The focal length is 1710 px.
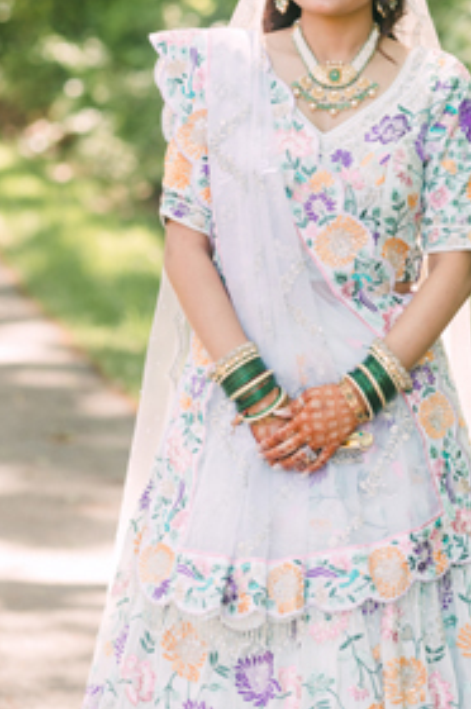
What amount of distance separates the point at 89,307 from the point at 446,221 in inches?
277

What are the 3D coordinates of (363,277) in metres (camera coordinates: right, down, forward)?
(0.25, -0.15, 3.38)

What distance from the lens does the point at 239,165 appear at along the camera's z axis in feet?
11.0

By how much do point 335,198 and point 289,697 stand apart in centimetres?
97

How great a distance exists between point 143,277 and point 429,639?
24.8 feet

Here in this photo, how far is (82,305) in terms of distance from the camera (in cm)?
1035

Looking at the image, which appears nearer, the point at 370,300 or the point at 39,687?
the point at 370,300

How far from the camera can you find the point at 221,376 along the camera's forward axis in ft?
10.9

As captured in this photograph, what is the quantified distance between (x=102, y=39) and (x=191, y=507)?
1483 centimetres

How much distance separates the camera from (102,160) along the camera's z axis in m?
15.1

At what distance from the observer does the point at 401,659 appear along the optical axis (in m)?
3.23

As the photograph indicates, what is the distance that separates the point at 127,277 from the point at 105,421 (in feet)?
8.87

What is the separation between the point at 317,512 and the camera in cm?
328

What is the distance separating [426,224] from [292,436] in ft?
1.70

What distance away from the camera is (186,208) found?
3420 millimetres

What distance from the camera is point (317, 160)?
335 centimetres

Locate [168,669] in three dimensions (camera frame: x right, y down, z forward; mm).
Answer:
(-131, 615, 3325)

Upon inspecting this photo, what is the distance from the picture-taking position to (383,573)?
3216 mm

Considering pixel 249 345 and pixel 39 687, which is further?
pixel 39 687

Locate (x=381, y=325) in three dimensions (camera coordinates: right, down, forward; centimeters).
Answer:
(29, -6, 339)
